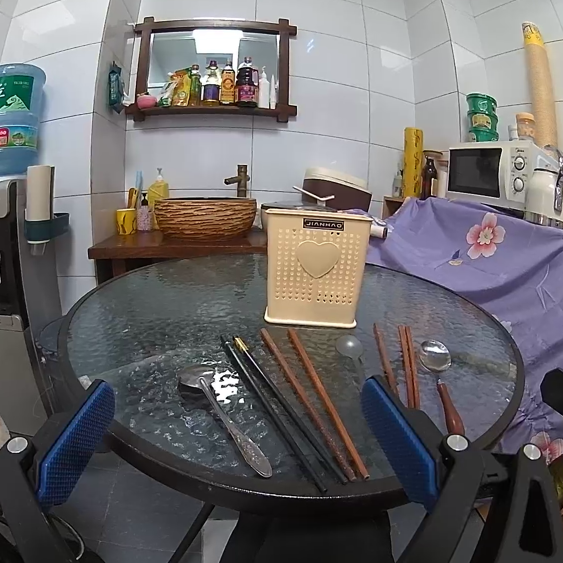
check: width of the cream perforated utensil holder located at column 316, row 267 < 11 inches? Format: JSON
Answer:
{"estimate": true}
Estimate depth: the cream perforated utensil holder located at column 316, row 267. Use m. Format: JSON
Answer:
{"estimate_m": 0.401}
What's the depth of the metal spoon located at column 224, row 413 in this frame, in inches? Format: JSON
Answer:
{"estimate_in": 9.6}
